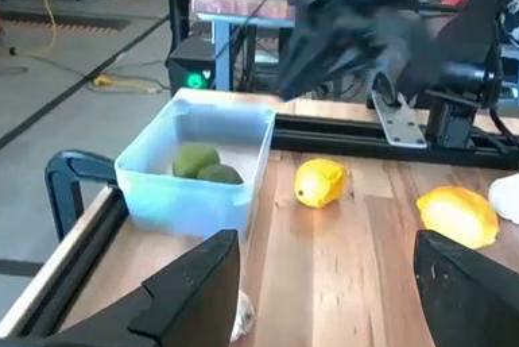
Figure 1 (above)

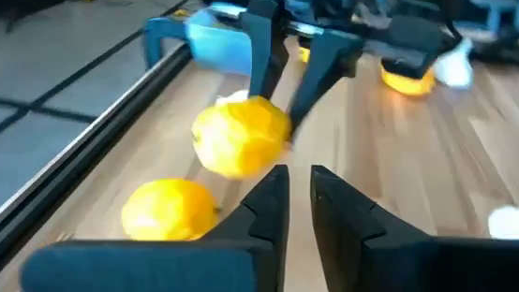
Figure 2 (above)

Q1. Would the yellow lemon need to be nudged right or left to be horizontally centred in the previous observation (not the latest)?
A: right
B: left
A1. B

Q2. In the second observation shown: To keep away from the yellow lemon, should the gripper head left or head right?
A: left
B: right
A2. B

